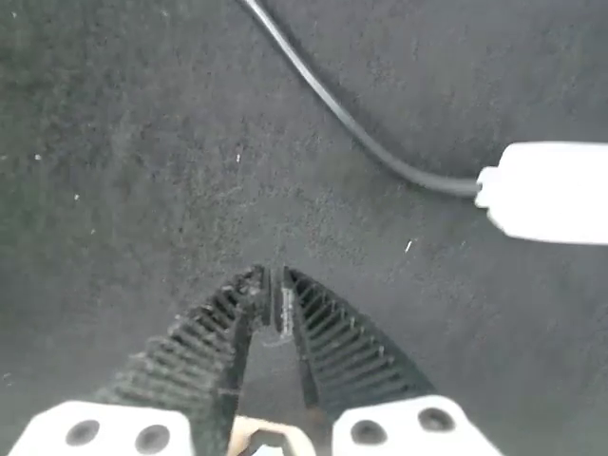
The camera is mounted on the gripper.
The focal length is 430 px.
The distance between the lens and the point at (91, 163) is 16cm.
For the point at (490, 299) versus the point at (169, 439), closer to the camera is the point at (169, 439).
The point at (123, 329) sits 18cm from the camera.
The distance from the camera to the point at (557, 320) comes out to 18cm.
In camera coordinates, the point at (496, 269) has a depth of 17cm.
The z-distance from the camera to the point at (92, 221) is 17cm.
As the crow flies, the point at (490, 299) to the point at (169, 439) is 14cm.
